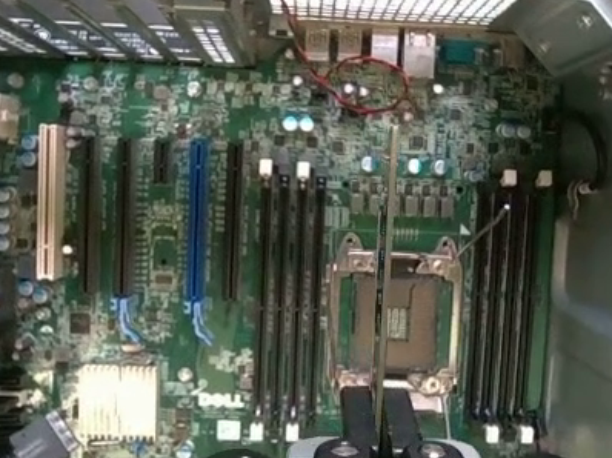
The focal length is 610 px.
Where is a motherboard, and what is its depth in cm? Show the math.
Location: (194, 215)
Endpoints: (266, 63), (284, 456)
Size in the image = sqrt((284 - 266)**2 + (456 - 63)**2) = 393 px
Real size ~ 23.0 cm
Depth = focal length * real size / size in the image = 610 * 23.0 / 393 = 35.7 cm
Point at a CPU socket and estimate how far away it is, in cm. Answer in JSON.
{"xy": [423, 300], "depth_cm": 35.7}
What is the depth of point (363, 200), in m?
0.34
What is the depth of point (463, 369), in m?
0.36
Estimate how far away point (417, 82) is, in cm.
33.8
